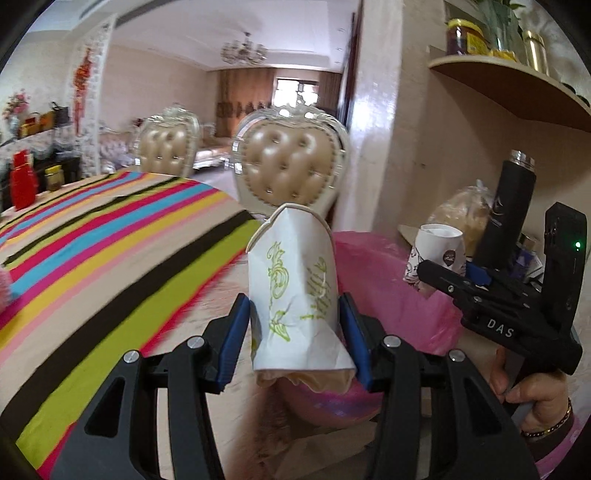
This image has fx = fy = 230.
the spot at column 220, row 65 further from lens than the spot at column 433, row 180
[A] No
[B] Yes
B

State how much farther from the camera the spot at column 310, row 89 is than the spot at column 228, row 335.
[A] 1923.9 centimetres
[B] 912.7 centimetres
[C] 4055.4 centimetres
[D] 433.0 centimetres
D

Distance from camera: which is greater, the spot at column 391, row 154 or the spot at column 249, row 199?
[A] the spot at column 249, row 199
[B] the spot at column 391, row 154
A

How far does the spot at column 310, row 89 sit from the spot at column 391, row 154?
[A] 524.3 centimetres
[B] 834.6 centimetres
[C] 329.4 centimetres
A

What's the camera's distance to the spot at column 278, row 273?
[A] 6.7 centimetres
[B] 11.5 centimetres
B

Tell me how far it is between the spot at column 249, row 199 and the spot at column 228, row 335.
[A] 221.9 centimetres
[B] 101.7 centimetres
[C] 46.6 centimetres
B

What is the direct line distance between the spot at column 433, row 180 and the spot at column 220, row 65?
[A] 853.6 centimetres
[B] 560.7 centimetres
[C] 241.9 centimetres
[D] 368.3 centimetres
B

